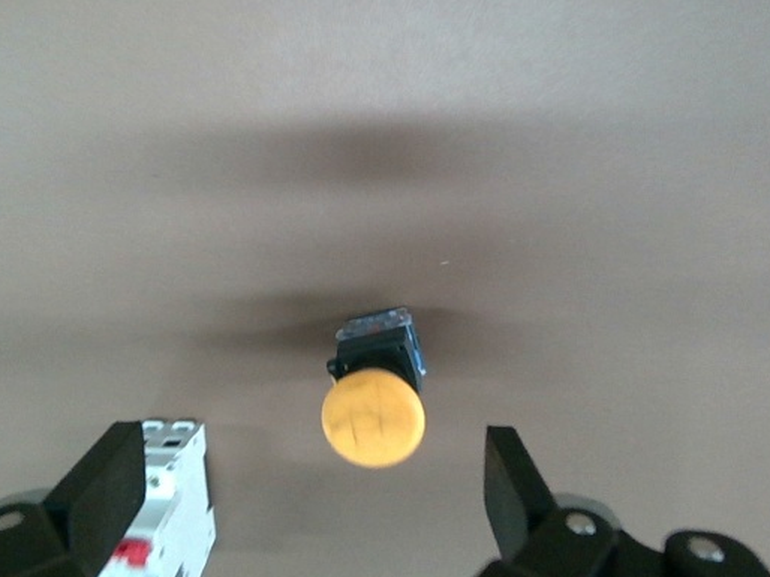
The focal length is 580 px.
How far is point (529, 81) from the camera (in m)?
0.260
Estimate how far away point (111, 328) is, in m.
0.301
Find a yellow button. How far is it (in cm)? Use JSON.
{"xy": [373, 414], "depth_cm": 21.6}
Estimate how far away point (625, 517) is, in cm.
30.2
